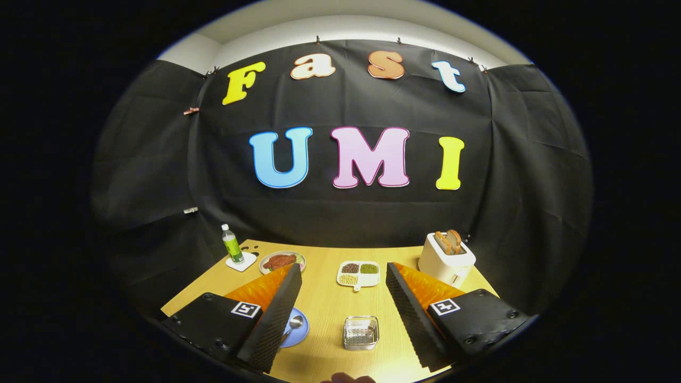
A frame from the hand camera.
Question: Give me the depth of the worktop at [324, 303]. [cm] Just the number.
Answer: 43.7

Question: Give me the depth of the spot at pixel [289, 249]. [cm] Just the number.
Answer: 79.6

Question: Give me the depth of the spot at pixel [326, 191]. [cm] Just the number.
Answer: 75.9

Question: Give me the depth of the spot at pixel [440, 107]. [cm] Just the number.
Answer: 63.9

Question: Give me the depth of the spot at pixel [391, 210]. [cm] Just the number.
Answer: 76.5

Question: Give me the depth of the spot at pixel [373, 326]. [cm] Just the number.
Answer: 26.7

